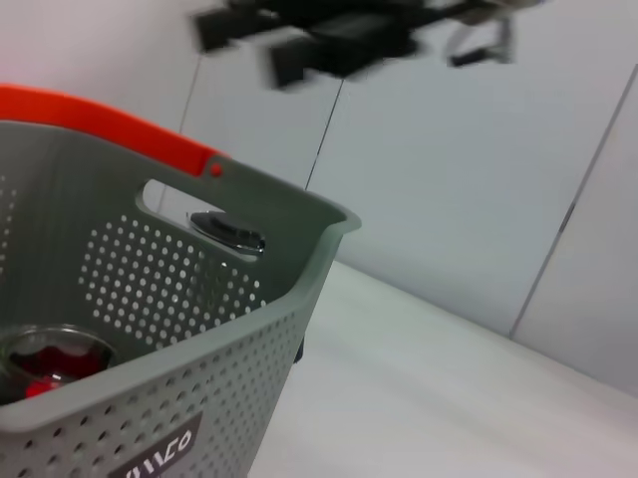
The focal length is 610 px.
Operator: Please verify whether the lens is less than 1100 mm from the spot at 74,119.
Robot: yep
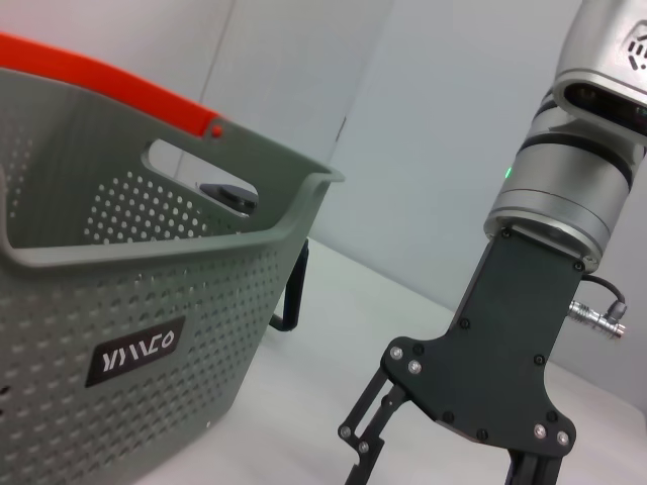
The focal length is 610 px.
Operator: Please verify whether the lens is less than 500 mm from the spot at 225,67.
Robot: nope
